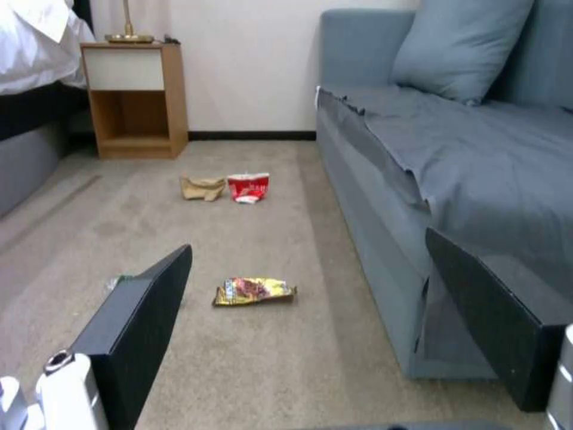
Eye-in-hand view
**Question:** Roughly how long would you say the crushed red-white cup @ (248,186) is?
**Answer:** 0.156m

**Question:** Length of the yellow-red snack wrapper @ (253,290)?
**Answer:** 0.198m

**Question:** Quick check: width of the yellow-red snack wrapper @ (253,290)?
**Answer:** 0.059m

